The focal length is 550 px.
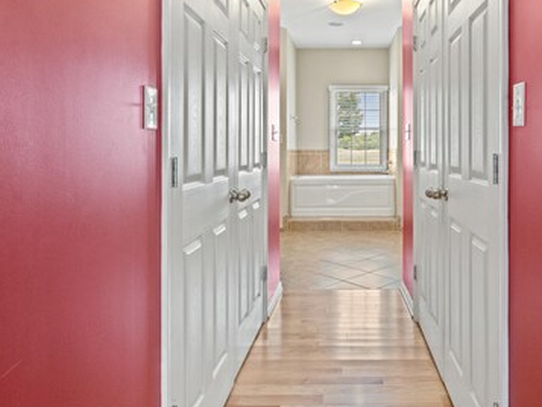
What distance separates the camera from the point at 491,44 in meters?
1.57

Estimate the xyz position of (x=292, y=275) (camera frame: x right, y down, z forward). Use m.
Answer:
(0.19, 0.60, 4.76)

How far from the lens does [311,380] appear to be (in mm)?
2593

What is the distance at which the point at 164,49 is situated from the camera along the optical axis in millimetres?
1540

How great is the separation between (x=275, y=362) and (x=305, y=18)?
442 cm

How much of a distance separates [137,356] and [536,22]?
1.28 metres

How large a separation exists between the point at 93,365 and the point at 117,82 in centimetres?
61

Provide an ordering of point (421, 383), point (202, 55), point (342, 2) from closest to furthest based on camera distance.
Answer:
point (202, 55) < point (421, 383) < point (342, 2)

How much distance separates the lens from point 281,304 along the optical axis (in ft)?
12.7

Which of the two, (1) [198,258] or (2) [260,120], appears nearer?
(1) [198,258]

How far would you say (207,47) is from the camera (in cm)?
198

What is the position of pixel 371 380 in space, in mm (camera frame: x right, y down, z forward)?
(464, 804, 2564)

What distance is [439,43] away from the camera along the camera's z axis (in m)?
2.42

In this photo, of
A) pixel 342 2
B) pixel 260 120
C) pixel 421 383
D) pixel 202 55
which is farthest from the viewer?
pixel 342 2

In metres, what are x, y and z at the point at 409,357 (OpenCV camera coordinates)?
(0.71, 0.78, 2.82)

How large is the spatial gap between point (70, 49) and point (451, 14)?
5.22 ft

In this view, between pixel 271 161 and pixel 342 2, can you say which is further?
pixel 342 2

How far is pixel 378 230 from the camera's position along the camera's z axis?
7.23 meters

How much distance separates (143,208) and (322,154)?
21.9 ft

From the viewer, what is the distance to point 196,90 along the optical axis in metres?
1.86

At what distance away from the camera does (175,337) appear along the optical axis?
171cm

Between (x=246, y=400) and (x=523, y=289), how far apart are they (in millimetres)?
1403

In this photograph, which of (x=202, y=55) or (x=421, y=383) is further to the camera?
(x=421, y=383)
